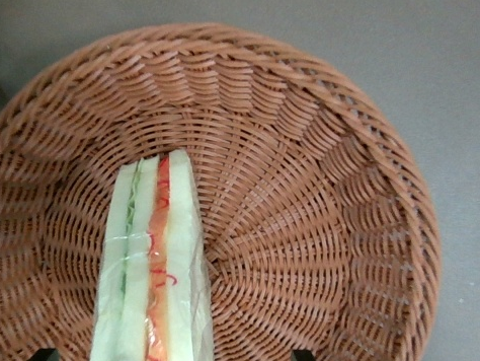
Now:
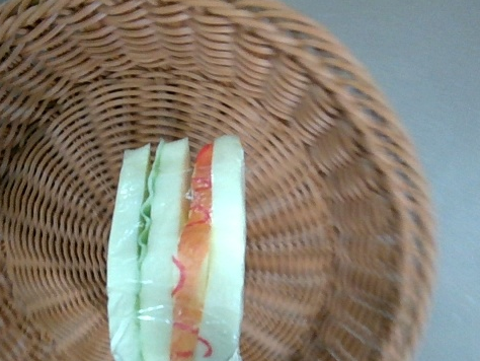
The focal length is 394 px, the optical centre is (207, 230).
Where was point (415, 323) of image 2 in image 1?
[426, 304]
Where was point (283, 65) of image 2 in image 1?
[295, 96]
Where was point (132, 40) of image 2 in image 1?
[164, 83]
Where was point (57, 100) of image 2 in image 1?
[95, 138]
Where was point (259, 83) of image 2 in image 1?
[275, 112]
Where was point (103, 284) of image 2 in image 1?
hidden
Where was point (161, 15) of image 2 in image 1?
[191, 62]
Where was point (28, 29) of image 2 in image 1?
[79, 82]
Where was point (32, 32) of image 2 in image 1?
[82, 84]
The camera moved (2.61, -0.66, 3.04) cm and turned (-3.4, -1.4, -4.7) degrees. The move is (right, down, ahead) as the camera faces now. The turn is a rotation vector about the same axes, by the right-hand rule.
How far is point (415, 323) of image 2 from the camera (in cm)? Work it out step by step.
In image 1: (426, 304)
Lens distortion: small
Corrected for the turn = (426, 304) rotated by (3.4, 1.4, 4.7) degrees = (430, 299)
Shift in y = 299 − 323 = -24 px
Pixels from centre = 299 − 230 = 69 px
Depth = (focal length × move down − pixels from centre × move ahead) ÷ shift = (394 × (-0.66) − 69 × 3.04) ÷ (-24) = (-260.04 − 209.76) ÷ (-24) = -469.8 ÷ (-24) = 19.6 cm
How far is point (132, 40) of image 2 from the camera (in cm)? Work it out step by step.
In image 1: (164, 83)
Lens distortion: small
Corrected for the turn = (164, 83) rotated by (3.4, 1.4, 4.7) degrees = (186, 53)
Shift in x = 186 − 132 = 54 px
Pixels from centre = 186 − 207 = -21 px
Depth = (focal length × move right − pixels from centre × move ahead) ÷ shift = (394 × 2.61 − (-21) × 3.04) ÷ 54 = (1028.34 − (-63.84)) ÷ 54 = 1092.18 ÷ 54 = 20.2 cm
